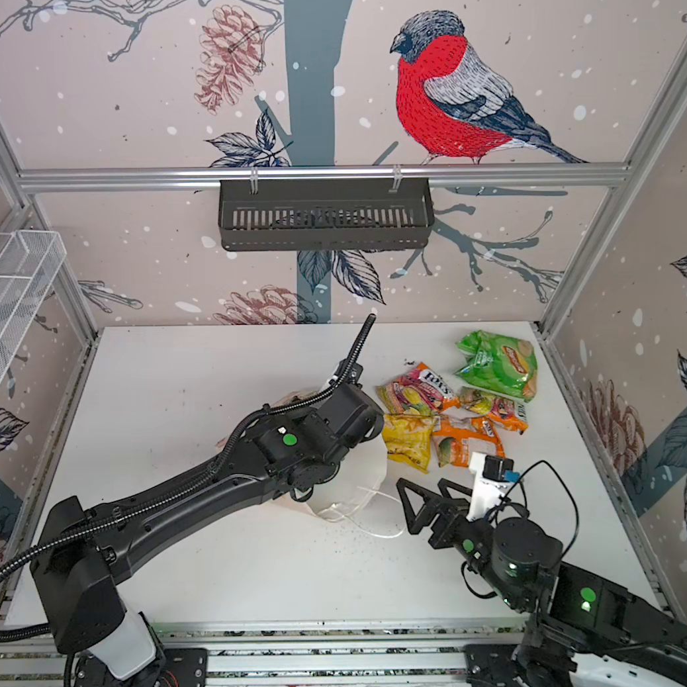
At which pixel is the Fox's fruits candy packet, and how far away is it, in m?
(423, 390), 1.062 m
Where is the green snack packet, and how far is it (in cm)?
(506, 363), 104.3 cm
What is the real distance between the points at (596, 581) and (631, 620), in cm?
4.6
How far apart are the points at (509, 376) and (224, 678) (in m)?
0.806
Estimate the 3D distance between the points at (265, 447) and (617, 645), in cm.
43.2
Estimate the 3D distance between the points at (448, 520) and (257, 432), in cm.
29.2
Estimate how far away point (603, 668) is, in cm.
60.7
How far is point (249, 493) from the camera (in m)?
0.489
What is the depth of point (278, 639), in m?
0.806
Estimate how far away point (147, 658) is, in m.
0.620
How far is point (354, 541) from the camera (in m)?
0.883
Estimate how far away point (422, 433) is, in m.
0.962
